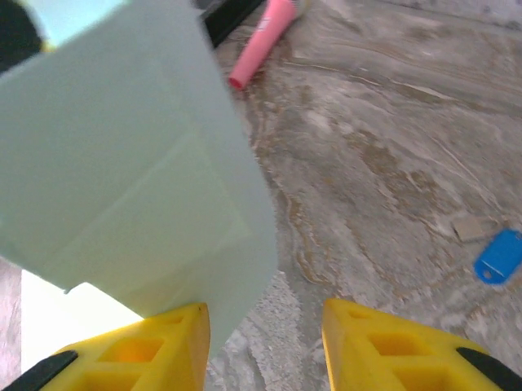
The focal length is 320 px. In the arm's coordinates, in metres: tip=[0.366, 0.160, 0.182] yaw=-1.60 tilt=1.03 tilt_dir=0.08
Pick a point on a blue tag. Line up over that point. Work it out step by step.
Blue tag: at (499, 260)
Where the gripper would land: (307, 365)
Offset right in the picture ≈ 0.148 m
Offset up in the picture ≈ 0.062 m
Picture right, in the arm's axes = (cos(yaw), sin(yaw)) = (cos(-1.60), sin(-1.60)) = (-0.029, -1.000)
Picture up, in the arm's axes = (-sin(yaw), cos(yaw)) = (1.000, -0.029)
Move = offset right × picture right + offset up × picture up = 0.148 × (-0.029, -1.000) + 0.062 × (1.000, -0.029) = (0.058, -0.150) m
Target = tip + move = (0.366, 0.160) + (0.058, -0.150) = (0.424, 0.010) m
Distance to move = √(0.058² + (-0.150)²) = 0.161 m
Lined up before the move (within 0.02 m)? 0.161 ≥ 0.02, so no
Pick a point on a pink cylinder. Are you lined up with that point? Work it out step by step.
Pink cylinder: at (280, 14)
Where the gripper would land: (307, 365)
Offset right in the picture ≈ 0.007 m (as if seen from straight overhead; perspective puts the point's pixel left of the landing spot)
Offset up in the picture ≈ 0.385 m
Picture right, in the arm's axes = (cos(yaw), sin(yaw)) = (cos(-1.60), sin(-1.60)) = (-0.029, -1.000)
Picture up, in the arm's axes = (-sin(yaw), cos(yaw)) = (1.000, -0.029)
Move = offset right × picture right + offset up × picture up = 0.007 × (-0.029, -1.000) + 0.385 × (1.000, -0.029) = (0.385, -0.018) m
Target = tip + move = (0.366, 0.160) + (0.385, -0.018) = (0.751, 0.142) m
Distance to move = √(0.385² + (-0.018)²) = 0.385 m
Lined up (within 0.02 m)? 0.385 ≥ 0.02, so no
